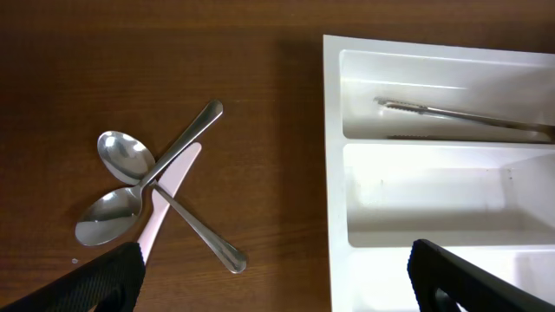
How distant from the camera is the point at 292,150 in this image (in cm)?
31.6

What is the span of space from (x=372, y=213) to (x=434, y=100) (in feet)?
0.542

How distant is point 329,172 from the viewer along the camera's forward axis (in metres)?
0.262

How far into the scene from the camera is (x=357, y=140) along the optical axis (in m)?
0.273

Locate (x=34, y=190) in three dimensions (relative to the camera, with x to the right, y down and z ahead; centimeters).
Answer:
(-24.3, 3.3, 27.7)

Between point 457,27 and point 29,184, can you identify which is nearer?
point 29,184

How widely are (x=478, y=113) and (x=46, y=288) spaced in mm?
429

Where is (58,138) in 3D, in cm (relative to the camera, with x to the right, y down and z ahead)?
(-23.0, -2.0, 29.1)

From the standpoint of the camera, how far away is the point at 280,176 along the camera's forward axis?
0.308m

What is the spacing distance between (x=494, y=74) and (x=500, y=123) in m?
0.064

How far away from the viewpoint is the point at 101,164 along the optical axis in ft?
0.950

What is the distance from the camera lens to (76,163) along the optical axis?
0.287m

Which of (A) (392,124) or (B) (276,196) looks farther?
(A) (392,124)

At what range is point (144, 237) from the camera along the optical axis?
0.275m

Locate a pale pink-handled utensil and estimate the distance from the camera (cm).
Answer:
[179, 170], 29.4 cm

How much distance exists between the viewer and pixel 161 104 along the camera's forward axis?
311mm

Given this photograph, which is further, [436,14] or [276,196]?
[436,14]

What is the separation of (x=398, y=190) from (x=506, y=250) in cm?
11.1

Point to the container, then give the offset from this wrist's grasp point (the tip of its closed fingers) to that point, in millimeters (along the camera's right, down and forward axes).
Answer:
[334,173], offset (53, -18, 167)
